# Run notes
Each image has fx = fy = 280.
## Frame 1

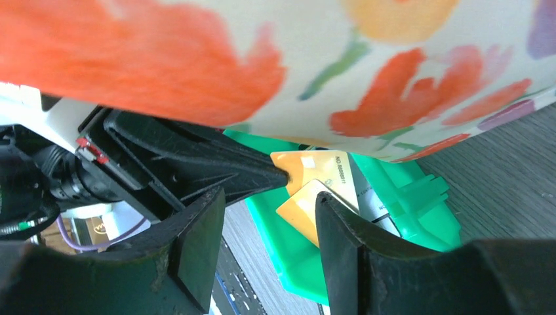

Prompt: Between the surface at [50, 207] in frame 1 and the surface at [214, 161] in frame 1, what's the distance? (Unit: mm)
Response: The distance separating the surface at [50, 207] in frame 1 and the surface at [214, 161] in frame 1 is roughly 132 millimeters.

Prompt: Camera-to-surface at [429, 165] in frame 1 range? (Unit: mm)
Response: The surface at [429, 165] in frame 1 sits 206 millimeters from the camera.

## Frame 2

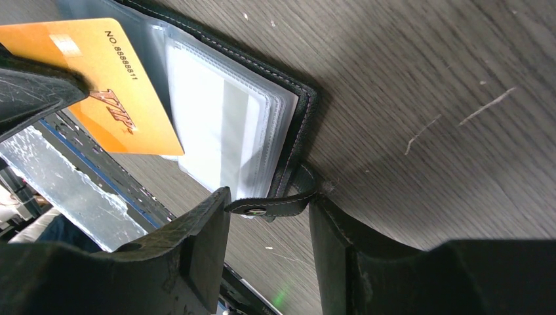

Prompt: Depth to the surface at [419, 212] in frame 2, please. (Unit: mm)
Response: The camera depth at the surface at [419, 212] in frame 2 is 120 millimeters.

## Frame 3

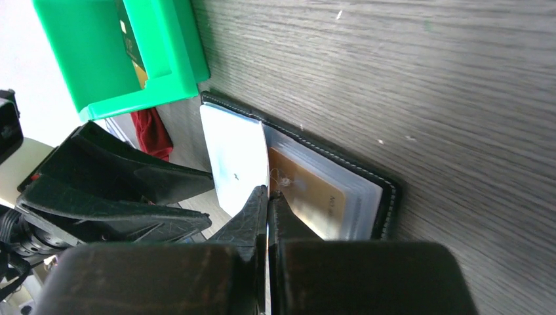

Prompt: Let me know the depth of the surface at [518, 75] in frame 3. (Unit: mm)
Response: Measured from the camera, the surface at [518, 75] in frame 3 is 73 millimeters away.

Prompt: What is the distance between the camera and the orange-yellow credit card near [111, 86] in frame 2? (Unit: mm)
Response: The orange-yellow credit card near [111, 86] in frame 2 appears at a camera distance of 136 millimeters.

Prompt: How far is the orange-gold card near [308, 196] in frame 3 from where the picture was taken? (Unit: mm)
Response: Along the camera's viewing axis, the orange-gold card near [308, 196] in frame 3 is 148 millimeters out.

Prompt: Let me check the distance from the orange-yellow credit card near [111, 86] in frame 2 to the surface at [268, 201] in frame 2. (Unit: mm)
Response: The vector from the orange-yellow credit card near [111, 86] in frame 2 to the surface at [268, 201] in frame 2 has a length of 94 millimeters.

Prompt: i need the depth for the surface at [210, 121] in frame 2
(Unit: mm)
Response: The surface at [210, 121] in frame 2 is at a depth of 135 millimeters.

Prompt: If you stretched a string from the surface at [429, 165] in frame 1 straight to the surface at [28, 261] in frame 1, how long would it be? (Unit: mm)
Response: The vector from the surface at [429, 165] in frame 1 to the surface at [28, 261] in frame 1 has a length of 223 millimeters.

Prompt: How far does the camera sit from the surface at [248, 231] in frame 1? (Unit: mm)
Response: Looking through the camera, the surface at [248, 231] in frame 1 is about 374 millimeters away.

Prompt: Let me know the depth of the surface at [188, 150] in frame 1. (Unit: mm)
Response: Relative to the camera, the surface at [188, 150] in frame 1 sits at a depth of 185 millimeters.

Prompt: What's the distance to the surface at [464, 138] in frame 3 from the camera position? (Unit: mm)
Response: By my estimate, the surface at [464, 138] in frame 3 is 87 millimeters from the camera.

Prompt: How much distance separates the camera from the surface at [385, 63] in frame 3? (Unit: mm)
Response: The distance from the camera to the surface at [385, 63] in frame 3 comes out to 100 millimeters.

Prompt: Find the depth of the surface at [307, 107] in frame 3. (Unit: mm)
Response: The surface at [307, 107] in frame 3 sits 138 millimeters from the camera.

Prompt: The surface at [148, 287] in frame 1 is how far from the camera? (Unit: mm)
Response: The surface at [148, 287] in frame 1 has a depth from the camera of 61 millimeters.

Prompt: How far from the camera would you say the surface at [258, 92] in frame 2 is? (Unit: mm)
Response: The distance between the lens and the surface at [258, 92] in frame 2 is 108 millimeters.

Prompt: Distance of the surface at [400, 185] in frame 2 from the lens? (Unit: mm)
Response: Measured from the camera, the surface at [400, 185] in frame 2 is 116 millimeters away.

